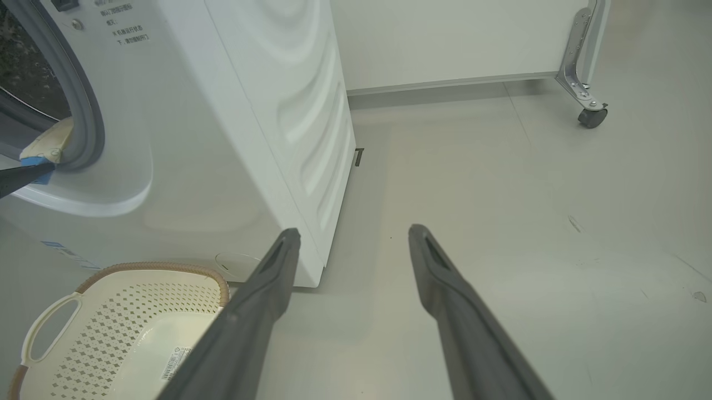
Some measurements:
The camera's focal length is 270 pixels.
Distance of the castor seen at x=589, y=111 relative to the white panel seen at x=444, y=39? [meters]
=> about 0.409 m
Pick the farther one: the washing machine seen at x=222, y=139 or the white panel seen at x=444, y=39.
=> the white panel
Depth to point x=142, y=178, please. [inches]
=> about 13.6 in
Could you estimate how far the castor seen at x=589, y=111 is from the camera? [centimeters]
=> about 66.8 cm
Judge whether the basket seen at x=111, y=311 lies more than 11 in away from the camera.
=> yes
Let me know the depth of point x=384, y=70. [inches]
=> about 31.0 in
